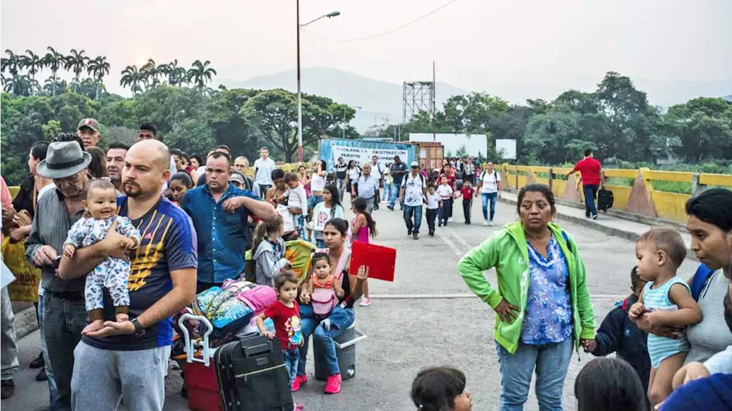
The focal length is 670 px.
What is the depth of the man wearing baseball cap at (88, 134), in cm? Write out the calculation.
Edges: (87, 117), (87, 147)
Physical size: about 32.3 cm
Size in pixels = 147 - 117 = 30 px
Distance = focal length * physical size / size in pixels = 670 * 32.3 / 30 = 721.4 cm
